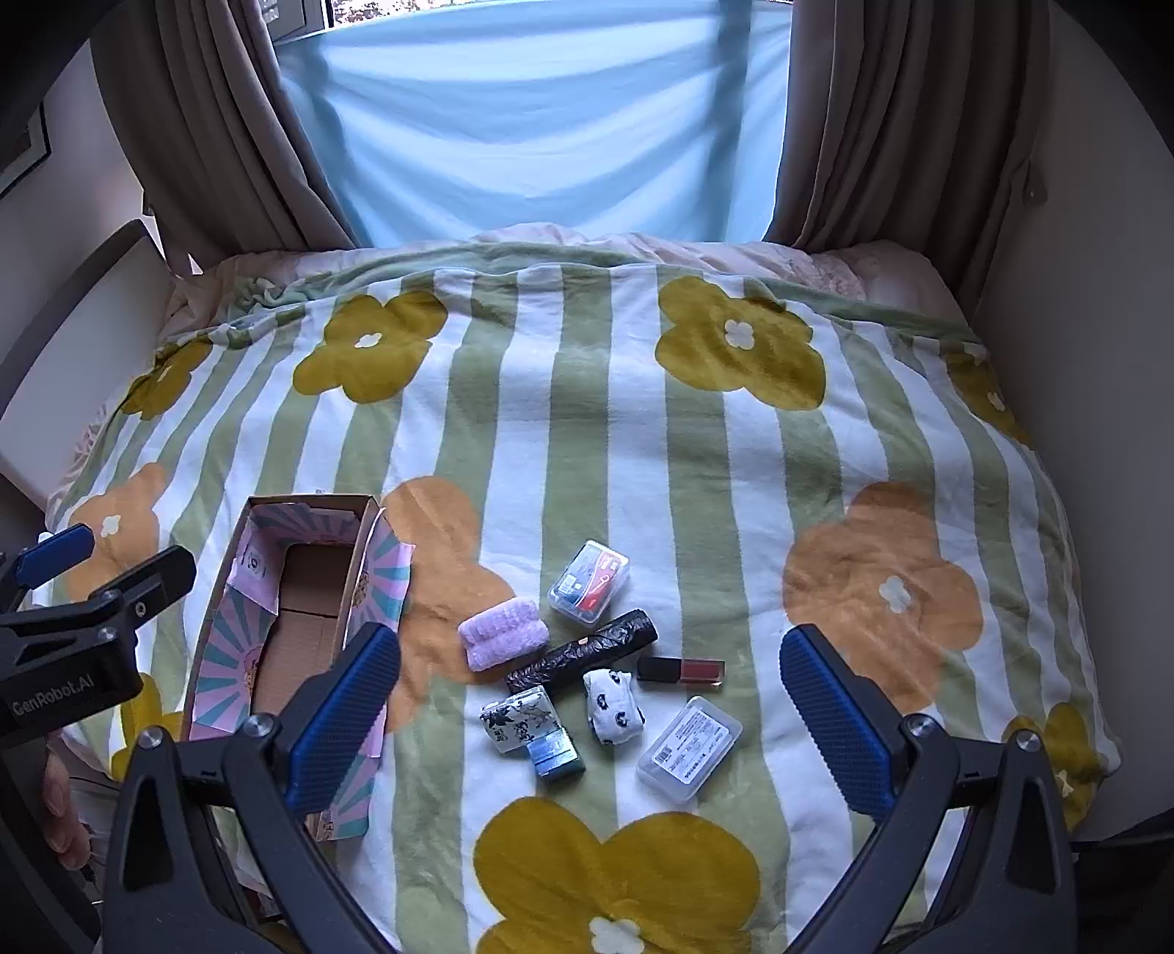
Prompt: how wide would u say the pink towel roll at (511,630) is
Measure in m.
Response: I'd say 0.050 m.

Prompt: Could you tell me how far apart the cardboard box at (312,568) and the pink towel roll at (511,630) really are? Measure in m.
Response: Somewhere around 0.259 m.

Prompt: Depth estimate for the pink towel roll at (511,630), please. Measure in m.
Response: I'd say 0.392 m.

